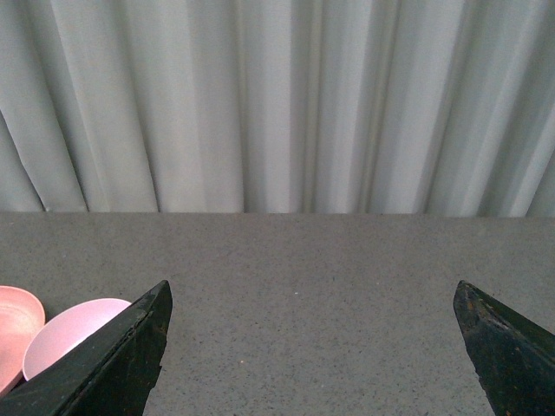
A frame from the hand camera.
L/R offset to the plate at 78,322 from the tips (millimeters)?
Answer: 247 millimeters left
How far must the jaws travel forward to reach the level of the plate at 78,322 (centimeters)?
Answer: approximately 21.1 centimeters
